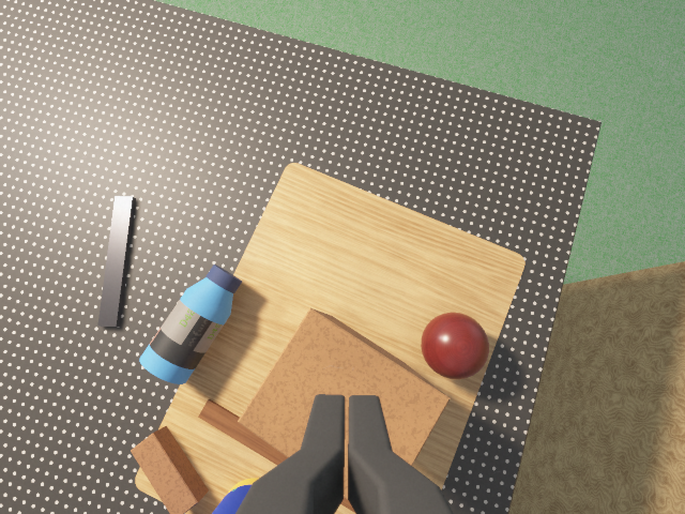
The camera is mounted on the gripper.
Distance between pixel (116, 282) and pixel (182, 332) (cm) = 10.6
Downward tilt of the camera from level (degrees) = 80
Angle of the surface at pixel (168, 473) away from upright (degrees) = 90
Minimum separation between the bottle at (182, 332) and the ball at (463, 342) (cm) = 17.0
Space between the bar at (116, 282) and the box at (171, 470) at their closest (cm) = 10.4
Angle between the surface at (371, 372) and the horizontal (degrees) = 0
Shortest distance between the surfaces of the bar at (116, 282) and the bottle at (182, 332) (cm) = 4.8
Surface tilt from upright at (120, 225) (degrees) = 90
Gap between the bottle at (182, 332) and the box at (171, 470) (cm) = 4.6
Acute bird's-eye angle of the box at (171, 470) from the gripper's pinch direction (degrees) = 51
